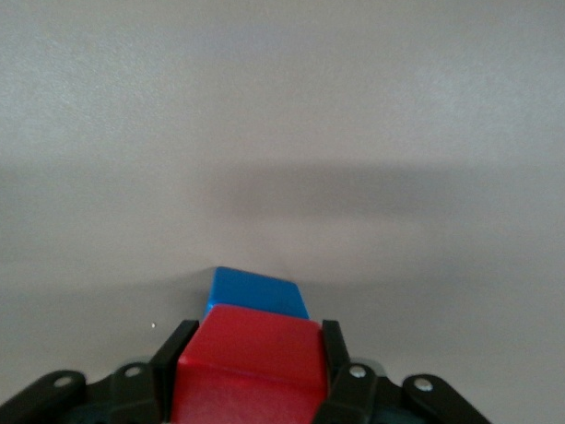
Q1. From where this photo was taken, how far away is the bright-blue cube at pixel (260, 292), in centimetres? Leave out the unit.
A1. 19.1

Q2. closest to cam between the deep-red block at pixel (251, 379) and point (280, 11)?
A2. deep-red block at pixel (251, 379)

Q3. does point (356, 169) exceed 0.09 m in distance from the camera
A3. yes

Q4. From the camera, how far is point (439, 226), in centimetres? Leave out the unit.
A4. 21.7

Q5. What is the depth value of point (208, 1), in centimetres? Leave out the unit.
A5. 17.9

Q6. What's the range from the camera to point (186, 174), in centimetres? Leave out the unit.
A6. 19.5

